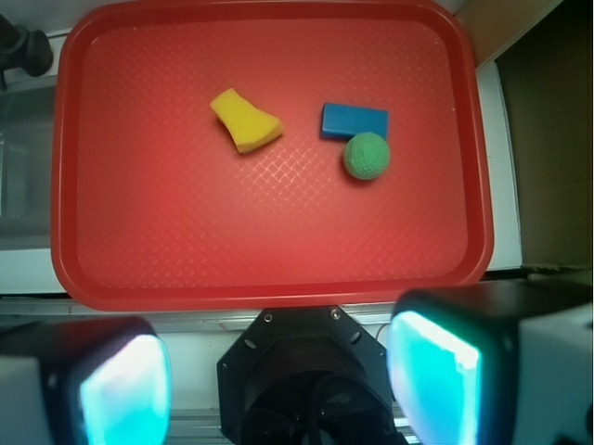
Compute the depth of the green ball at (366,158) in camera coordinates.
I'd say 25.4 cm.
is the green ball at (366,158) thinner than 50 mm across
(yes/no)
Yes
